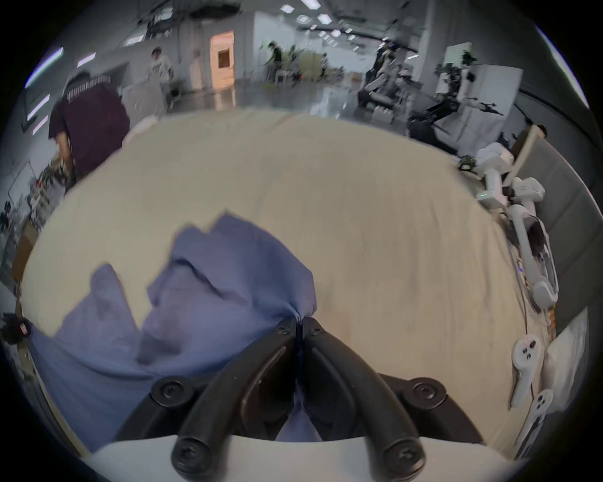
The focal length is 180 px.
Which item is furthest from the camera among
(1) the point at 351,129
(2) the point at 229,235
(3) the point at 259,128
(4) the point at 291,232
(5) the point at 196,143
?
(1) the point at 351,129

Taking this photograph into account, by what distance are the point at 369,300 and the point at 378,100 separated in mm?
3567

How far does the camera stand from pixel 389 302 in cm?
16.4

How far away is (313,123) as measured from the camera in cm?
43.7

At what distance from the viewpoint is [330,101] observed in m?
2.854

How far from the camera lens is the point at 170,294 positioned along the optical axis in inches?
5.24

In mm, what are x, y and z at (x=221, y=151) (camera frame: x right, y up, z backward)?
(-167, 187, -315)

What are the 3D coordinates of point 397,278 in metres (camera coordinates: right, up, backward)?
(0.108, -0.042, -0.180)

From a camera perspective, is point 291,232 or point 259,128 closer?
point 291,232

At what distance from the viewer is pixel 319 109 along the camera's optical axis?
2.372 meters

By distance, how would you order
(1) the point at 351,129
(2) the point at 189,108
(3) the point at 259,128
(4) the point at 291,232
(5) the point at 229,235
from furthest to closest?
(2) the point at 189,108 → (1) the point at 351,129 → (3) the point at 259,128 → (4) the point at 291,232 → (5) the point at 229,235

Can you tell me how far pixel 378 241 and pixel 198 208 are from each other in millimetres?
243

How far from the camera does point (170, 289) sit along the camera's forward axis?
13.6 centimetres

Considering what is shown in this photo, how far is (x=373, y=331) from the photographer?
147 mm

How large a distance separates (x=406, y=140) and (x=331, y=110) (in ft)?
8.601

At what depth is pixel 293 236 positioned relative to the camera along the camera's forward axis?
0.203 metres

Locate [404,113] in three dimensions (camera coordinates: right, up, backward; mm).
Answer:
(1886, 2342, -2352)

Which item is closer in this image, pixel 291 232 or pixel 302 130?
pixel 291 232

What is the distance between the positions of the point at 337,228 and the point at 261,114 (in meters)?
0.512

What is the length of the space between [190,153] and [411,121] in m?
2.404

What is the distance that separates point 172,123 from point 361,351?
0.894 meters

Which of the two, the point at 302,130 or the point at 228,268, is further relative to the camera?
the point at 302,130

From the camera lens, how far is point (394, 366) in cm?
12.7
